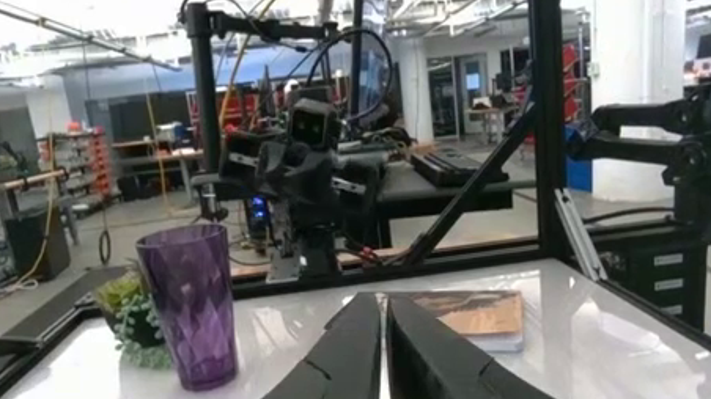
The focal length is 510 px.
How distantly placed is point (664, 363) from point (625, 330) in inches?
2.95

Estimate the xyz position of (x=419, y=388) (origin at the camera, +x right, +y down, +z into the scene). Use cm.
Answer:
(1.0, 2.9, 7.6)

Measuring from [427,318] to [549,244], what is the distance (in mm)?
861

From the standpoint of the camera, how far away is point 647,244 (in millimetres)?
870

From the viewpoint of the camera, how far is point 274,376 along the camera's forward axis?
582 millimetres

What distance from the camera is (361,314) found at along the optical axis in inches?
3.58

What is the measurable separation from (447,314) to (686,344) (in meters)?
0.266

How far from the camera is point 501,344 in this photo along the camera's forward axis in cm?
59.1

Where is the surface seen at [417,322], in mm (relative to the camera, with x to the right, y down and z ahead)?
(11, 22, 89)

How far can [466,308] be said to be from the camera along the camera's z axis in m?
0.683

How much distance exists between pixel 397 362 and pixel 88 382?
0.652m

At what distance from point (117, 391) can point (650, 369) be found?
58.6cm

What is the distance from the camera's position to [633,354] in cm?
54.2

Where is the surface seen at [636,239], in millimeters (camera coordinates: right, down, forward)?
(470, 68, 866)

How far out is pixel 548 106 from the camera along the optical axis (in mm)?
850

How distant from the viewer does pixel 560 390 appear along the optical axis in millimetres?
494

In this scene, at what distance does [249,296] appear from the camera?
858 mm

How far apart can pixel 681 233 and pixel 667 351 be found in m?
0.413
